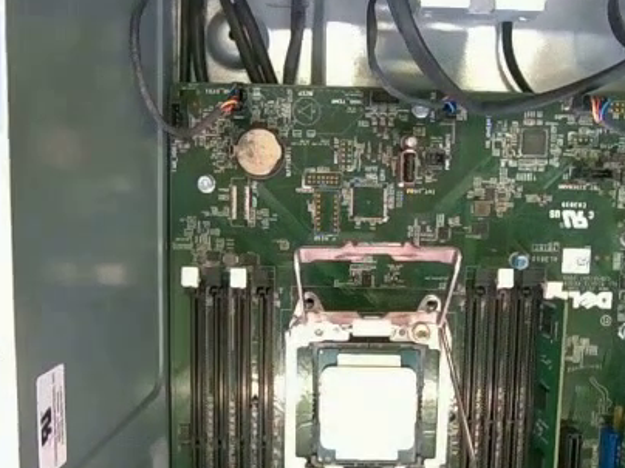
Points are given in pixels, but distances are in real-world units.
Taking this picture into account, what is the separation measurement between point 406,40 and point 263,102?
3.38 inches

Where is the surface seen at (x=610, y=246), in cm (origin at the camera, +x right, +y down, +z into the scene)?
(13.8, 0.6, 27.5)

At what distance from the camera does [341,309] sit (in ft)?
0.923

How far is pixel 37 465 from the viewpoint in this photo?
16.7 cm

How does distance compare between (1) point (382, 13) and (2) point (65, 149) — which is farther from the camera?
(1) point (382, 13)

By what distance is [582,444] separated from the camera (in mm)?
270

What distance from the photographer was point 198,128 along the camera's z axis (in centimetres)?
26.5

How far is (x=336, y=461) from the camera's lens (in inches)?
10.96

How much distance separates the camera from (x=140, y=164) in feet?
0.826

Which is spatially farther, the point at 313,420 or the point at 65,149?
the point at 313,420

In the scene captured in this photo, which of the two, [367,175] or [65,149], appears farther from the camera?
[367,175]

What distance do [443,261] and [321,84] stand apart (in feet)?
0.331

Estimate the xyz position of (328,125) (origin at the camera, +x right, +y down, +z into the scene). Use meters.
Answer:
(0.008, -0.048, 0.279)

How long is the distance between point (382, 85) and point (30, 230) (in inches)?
6.80

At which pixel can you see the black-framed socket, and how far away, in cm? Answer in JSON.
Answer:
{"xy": [305, 411], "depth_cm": 28.1}

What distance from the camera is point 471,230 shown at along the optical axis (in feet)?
0.909

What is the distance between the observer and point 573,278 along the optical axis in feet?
0.907

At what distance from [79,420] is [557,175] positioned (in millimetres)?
220
